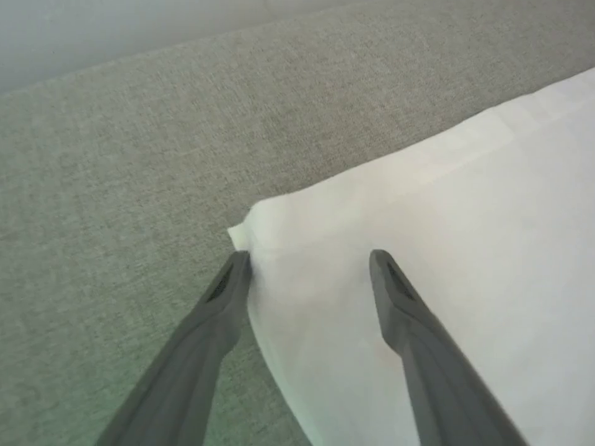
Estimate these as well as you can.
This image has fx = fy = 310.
Can you tell if the spot at (484, 248) is closer to the camera than the surface at (144, 424)? Return a boolean. False
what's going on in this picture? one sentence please two dark gripper fingers are reaching over the corner of a white cloth lying on a grey textured surface.
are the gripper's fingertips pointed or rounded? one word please rounded
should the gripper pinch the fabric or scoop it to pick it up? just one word pinch
